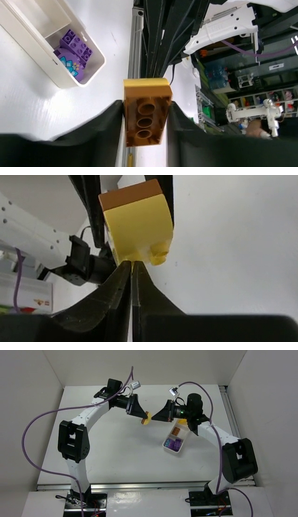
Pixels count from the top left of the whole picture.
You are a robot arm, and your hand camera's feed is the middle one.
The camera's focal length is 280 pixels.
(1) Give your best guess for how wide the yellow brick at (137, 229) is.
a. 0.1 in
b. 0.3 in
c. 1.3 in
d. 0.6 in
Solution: c
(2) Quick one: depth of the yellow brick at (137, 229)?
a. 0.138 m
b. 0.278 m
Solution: a
